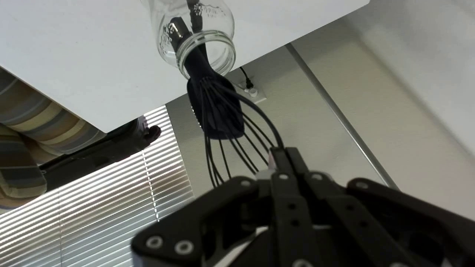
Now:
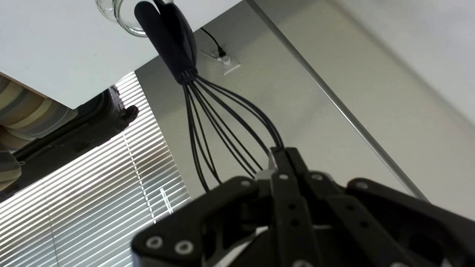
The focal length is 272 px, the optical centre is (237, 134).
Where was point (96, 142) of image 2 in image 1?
[116, 158]
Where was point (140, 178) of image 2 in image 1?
[154, 197]
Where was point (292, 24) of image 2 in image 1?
[321, 63]
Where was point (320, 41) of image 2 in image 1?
[348, 83]
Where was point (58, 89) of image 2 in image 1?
[96, 115]
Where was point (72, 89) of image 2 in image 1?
[107, 115]
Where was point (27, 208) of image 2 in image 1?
[40, 216]
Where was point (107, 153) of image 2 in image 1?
[125, 170]
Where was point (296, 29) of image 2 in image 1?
[325, 68]
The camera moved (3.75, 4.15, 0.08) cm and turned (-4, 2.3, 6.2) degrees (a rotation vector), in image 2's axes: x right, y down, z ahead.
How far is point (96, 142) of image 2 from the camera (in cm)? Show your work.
Same point in image 1: (116, 158)
Lens distortion: small
Corrected for the turn = (116, 158) rotated by (4, -2.3, -6.2) degrees = (106, 153)
Shift in y = 153 - 142 = 11 px
Pixels from centre = 153 - 134 = 19 px
Depth = (focal length * move down - pixels from centre * move ahead) / shift = (272 * 4.15 - 19 * 0.08) / 11 = (1128.8 - 1.52) / 11 = 1127.28 / 11 = 102.5 cm
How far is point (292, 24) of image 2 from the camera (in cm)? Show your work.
Same point in image 1: (321, 63)
Lens distortion: small
Corrected for the turn = (321, 63) rotated by (4, -2.3, -6.2) degrees = (302, 35)
Shift in y = 35 - 24 = 11 px
Pixels from centre = 35 - 134 = -99 px
Depth = (focal length * move down - pixels from centre * move ahead) / shift = (272 * 4.15 - (-99) * 0.08) / 11 = (1128.8 - (-7.92)) / 11 = 1136.72 / 11 = 103.3 cm
